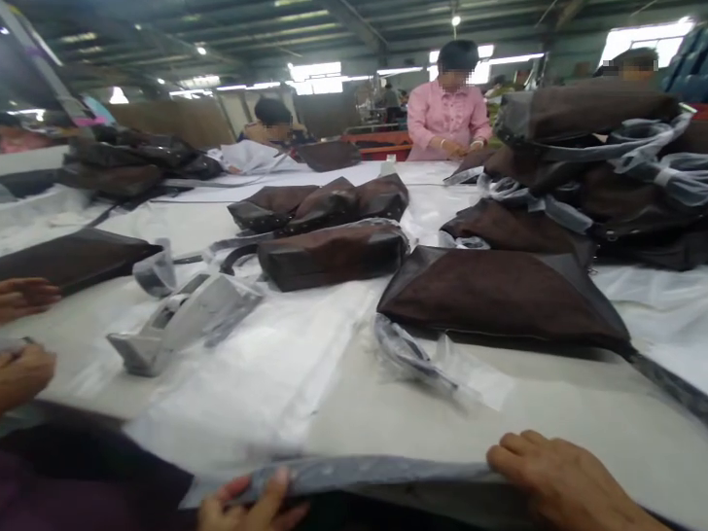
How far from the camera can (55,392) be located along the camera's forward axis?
52.9 cm

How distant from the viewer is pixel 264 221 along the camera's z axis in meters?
0.869

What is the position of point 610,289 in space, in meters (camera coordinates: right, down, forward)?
(0.472, 0.057, 0.535)

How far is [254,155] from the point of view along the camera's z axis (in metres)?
1.467

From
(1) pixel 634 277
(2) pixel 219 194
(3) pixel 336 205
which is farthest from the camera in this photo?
(2) pixel 219 194

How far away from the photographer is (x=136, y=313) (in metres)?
0.691

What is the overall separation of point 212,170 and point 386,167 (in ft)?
3.043

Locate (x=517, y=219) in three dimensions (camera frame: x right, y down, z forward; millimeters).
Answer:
(370, -136, 651)

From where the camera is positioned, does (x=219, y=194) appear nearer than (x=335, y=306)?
No

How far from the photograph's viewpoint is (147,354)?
1.690 ft

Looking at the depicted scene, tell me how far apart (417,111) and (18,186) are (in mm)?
1755

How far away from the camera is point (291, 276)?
63.5 centimetres

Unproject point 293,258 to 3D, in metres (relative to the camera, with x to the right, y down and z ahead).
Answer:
(-0.118, -0.019, 0.606)

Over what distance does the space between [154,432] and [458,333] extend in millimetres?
445

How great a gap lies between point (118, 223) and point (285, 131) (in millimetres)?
1008

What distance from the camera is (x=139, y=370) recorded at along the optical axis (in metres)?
0.523

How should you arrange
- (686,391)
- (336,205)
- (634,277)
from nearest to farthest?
(686,391) < (634,277) < (336,205)

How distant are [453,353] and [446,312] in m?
0.079

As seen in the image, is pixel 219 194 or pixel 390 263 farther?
pixel 219 194

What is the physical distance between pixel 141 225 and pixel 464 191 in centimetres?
117.5

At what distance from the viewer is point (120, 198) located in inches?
50.45

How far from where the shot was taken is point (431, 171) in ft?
4.588
